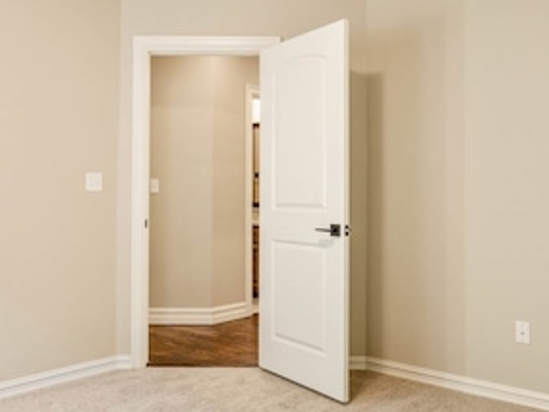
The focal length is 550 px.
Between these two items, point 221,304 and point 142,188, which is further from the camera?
point 221,304

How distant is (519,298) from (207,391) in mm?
1768

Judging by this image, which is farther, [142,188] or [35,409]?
[142,188]

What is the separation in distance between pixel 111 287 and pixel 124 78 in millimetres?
1351

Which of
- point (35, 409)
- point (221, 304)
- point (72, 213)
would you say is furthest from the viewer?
point (221, 304)

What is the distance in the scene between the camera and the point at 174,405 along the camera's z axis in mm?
2857

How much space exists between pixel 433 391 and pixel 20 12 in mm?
3192

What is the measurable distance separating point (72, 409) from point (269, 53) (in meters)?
2.34

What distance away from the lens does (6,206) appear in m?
2.89

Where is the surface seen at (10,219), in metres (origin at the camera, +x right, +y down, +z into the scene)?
(-1.48, 0.08, 2.91)

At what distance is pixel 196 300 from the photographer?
15.8 ft

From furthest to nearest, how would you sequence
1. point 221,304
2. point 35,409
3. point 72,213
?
point 221,304 → point 72,213 → point 35,409

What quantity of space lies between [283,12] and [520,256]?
202 cm

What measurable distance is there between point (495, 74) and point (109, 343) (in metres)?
2.79

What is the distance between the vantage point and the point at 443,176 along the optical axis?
11.2 ft

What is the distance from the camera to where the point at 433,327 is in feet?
11.3

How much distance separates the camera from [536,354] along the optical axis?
3127 mm

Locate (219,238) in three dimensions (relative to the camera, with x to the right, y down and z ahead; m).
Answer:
(-0.51, 0.29, 4.90)

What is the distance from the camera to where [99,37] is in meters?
3.34

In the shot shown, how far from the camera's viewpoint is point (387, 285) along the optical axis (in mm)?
3613

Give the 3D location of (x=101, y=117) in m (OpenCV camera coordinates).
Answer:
(-1.11, -0.56, 3.37)

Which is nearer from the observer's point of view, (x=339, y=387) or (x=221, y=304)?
(x=339, y=387)

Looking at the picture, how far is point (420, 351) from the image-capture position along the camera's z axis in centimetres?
349
